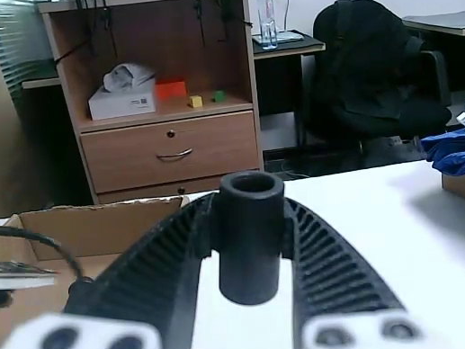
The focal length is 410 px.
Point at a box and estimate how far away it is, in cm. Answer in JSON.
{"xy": [132, 102], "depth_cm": 100.5}
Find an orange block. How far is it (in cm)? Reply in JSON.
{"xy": [166, 88], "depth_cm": 110.6}
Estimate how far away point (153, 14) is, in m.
1.091
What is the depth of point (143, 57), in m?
1.139
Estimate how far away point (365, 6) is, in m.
1.437
